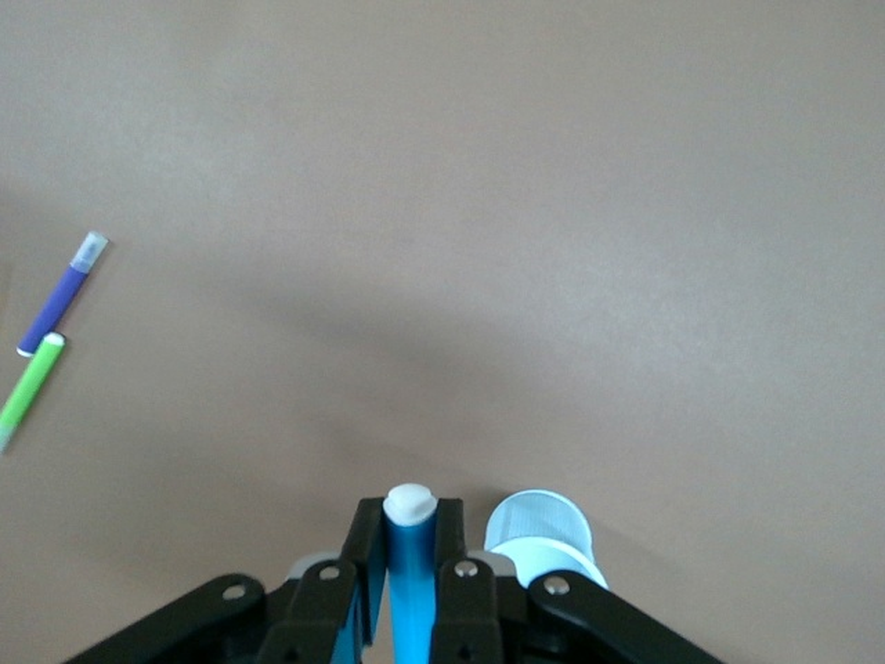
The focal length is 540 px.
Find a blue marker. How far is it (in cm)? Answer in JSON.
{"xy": [93, 245], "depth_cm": 46.8}
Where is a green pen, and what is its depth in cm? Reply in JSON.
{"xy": [25, 390], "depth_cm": 47.9}
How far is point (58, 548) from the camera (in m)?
0.49
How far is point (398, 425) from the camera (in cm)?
43.7
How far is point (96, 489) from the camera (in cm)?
48.3
